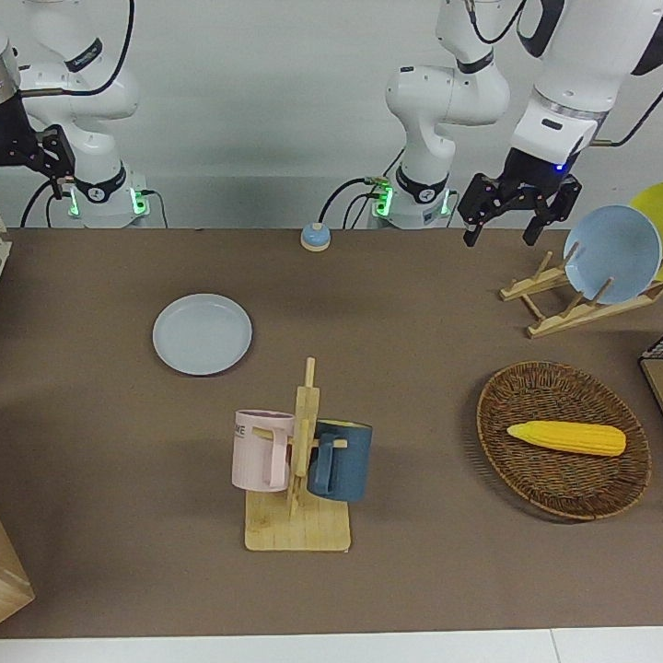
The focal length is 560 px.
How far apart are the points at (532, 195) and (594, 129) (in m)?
0.12
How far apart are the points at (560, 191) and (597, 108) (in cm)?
14.4
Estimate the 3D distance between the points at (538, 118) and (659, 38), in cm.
16.4
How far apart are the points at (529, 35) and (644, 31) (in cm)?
12.3
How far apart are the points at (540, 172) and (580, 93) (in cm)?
9.8
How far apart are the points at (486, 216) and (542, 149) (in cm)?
14.1
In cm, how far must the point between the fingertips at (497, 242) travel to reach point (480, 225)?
6.5
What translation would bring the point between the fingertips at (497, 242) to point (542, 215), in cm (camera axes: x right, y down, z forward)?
4.0, -2.9, -4.9
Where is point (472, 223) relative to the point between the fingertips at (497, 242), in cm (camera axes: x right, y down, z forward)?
-5.1, -1.9, -4.5
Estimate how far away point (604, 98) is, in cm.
60.3
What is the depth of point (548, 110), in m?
0.62
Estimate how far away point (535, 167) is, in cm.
67.4
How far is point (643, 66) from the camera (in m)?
0.66
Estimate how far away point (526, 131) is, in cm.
61.4
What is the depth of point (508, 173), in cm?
70.3
